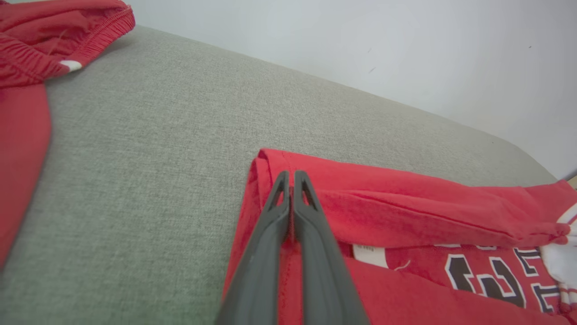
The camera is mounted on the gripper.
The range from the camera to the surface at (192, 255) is 9.9 cm.
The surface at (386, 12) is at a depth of 43.7 cm.
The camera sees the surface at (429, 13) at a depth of 44.6 cm.
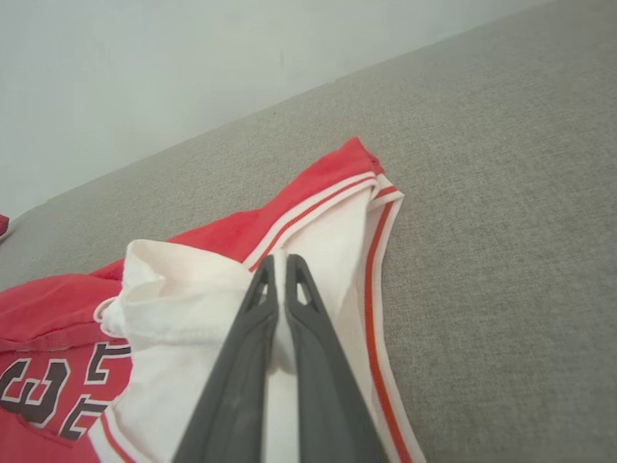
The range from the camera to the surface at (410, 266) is 14.7 cm.
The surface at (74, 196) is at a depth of 40.6 cm.
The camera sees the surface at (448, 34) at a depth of 43.5 cm.
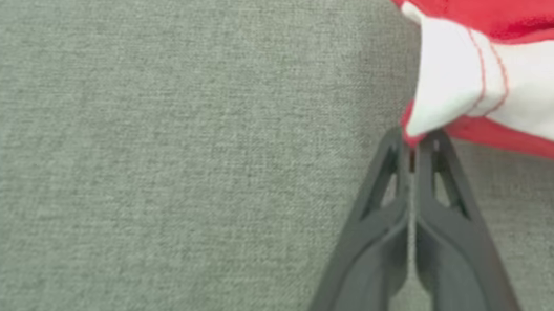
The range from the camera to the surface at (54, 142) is 15.5 cm.
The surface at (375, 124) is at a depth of 14.8 cm.
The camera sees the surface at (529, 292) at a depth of 11.8 cm.
